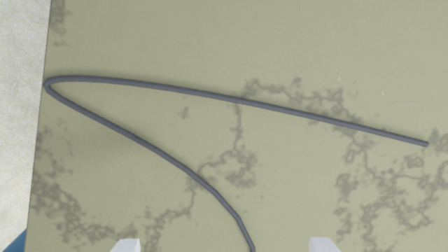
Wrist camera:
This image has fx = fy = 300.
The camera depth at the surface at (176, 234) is 26.9 cm.
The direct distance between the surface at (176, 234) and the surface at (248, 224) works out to 6.5 cm.
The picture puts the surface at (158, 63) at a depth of 22.9 cm.
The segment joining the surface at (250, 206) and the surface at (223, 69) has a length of 12.0 cm.
